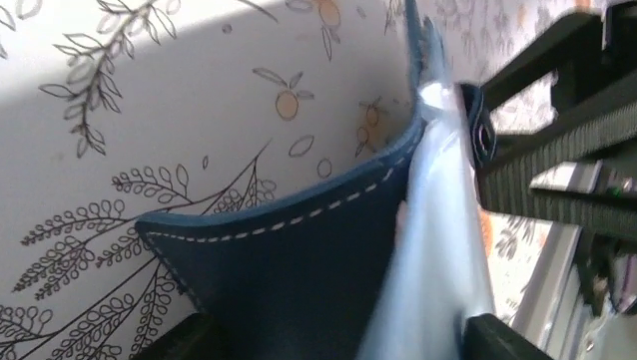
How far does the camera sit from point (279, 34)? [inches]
4.8

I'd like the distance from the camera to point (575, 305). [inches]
13.1

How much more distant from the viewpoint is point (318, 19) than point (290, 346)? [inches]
1.8

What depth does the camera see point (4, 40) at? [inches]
3.0

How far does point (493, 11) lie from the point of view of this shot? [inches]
9.4

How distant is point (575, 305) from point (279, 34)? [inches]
13.1

